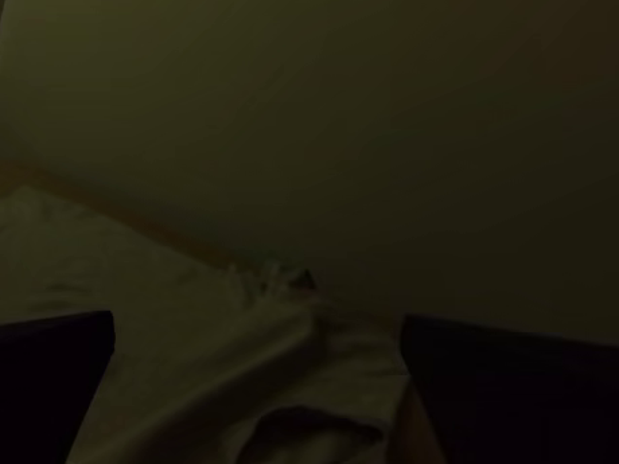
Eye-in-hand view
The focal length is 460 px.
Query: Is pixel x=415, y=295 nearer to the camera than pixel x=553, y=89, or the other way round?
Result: Pixel x=553, y=89 sits closer.
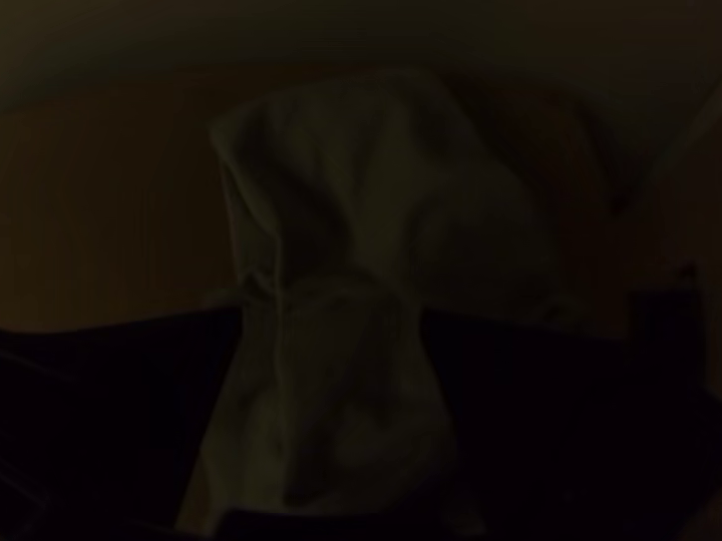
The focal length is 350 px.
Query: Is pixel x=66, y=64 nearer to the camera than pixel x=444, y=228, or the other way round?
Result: Pixel x=444, y=228 sits closer.
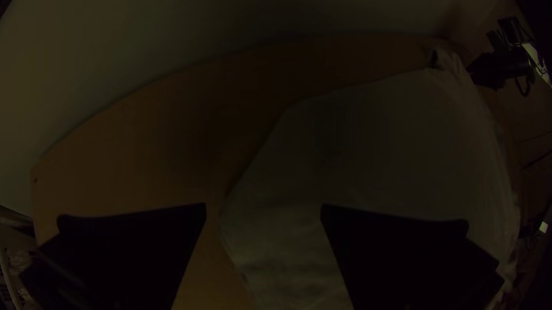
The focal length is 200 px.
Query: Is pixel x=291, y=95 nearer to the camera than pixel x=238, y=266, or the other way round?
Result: Pixel x=238, y=266 sits closer.
